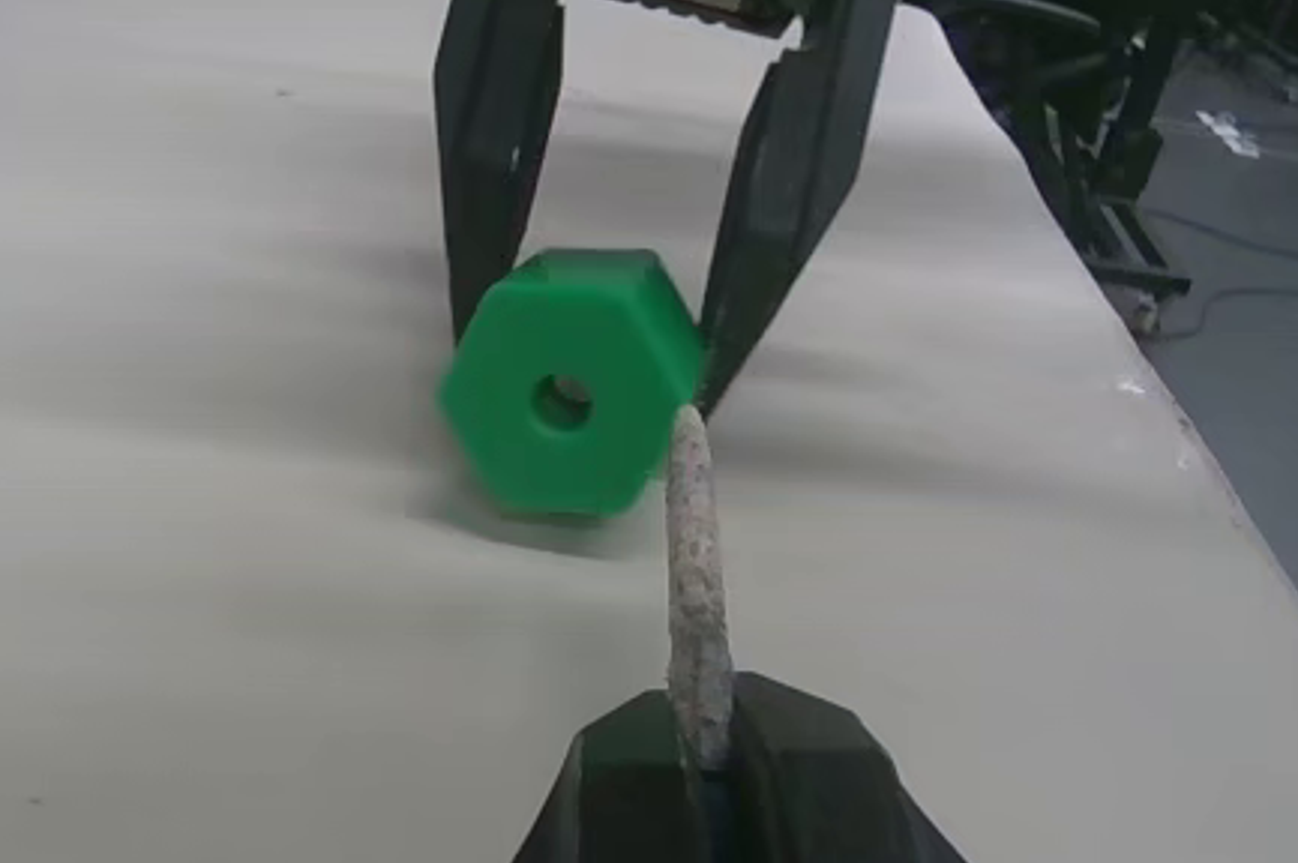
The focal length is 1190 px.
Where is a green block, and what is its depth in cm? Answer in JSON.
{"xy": [574, 376], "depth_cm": 14.9}
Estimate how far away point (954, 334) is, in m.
0.23
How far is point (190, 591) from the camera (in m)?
0.14
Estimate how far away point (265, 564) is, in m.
0.15
